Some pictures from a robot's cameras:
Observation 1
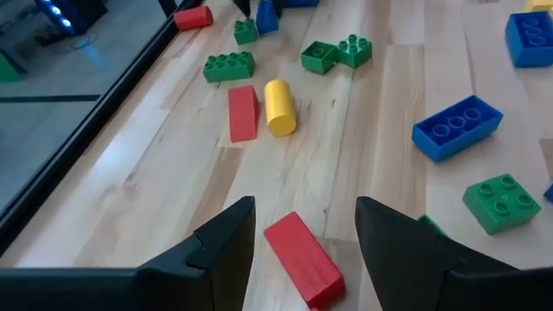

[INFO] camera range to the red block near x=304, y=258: 20.3 centimetres
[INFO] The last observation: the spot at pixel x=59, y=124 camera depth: 212.7 centimetres
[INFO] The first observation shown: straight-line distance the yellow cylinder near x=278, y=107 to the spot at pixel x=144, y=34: 290.5 centimetres
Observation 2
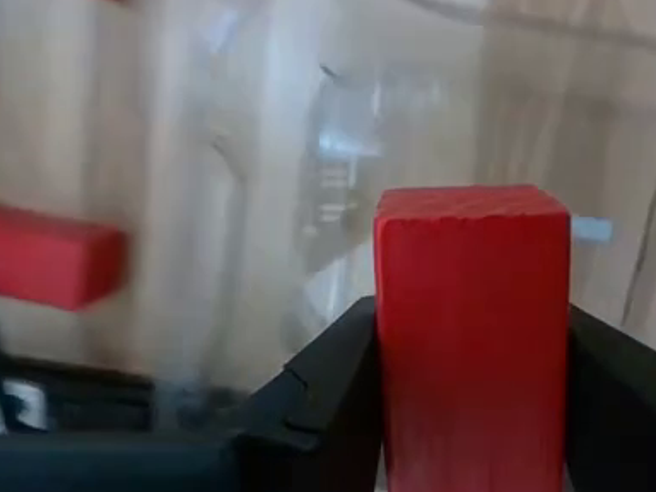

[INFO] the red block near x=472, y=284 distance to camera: 7.9 centimetres
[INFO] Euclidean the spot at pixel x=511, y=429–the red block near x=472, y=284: 2.4 centimetres
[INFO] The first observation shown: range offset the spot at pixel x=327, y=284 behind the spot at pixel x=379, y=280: 10.3 centimetres
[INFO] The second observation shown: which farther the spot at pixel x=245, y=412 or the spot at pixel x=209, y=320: the spot at pixel x=209, y=320
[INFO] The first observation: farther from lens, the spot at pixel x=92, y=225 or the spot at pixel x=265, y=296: the spot at pixel x=92, y=225
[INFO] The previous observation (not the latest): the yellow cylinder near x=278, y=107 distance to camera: 30.8 centimetres
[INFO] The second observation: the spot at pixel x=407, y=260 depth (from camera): 8.0 centimetres
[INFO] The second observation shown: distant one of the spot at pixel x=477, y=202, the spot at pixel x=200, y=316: the spot at pixel x=200, y=316
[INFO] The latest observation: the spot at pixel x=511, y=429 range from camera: 8.3 centimetres
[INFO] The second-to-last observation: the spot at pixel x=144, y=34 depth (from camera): 273.3 centimetres
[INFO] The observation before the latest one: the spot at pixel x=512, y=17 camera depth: 31.3 centimetres
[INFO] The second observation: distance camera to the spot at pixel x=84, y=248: 23.3 centimetres
